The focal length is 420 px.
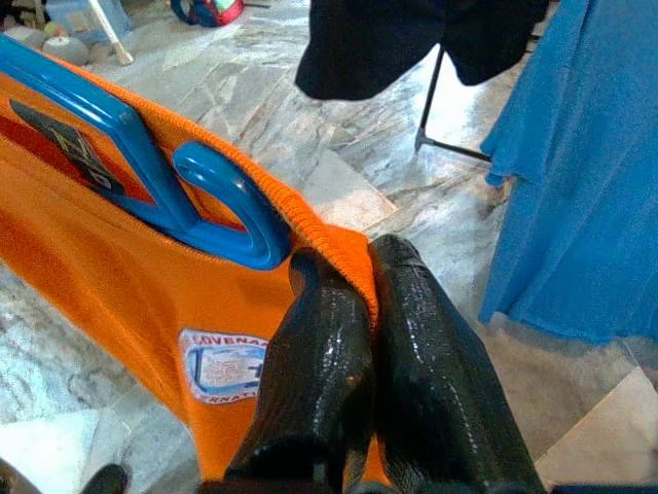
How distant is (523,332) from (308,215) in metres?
0.916

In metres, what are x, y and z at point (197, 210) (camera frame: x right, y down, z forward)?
(-0.037, -0.009, 0.118)

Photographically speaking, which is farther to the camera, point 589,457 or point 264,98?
point 264,98

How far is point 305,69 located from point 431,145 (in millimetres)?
694

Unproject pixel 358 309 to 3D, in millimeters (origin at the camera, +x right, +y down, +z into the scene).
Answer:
(4, 10, 64)

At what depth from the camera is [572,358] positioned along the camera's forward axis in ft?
2.759

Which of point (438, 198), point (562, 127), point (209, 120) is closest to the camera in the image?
point (562, 127)

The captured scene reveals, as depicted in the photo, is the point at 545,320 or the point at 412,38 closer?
the point at 412,38

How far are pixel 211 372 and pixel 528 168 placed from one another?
1.691 feet

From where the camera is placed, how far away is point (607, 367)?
2.713ft

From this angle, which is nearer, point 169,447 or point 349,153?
point 169,447

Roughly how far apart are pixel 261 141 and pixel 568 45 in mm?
1000

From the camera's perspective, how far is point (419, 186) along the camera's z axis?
1.157 metres

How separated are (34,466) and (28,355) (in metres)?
0.244

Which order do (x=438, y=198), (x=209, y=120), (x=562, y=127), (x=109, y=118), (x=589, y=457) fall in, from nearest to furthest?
(x=109, y=118) < (x=562, y=127) < (x=589, y=457) < (x=438, y=198) < (x=209, y=120)

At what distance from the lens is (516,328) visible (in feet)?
2.898

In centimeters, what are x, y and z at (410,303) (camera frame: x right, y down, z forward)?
(1.3, 1.0, 6.6)

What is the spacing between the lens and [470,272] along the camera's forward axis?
0.969m

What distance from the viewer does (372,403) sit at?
0.198 feet

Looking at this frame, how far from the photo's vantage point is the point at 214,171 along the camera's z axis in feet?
0.302

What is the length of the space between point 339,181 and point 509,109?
0.688m

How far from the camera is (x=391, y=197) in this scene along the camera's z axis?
3.732 feet

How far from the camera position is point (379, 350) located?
64 mm
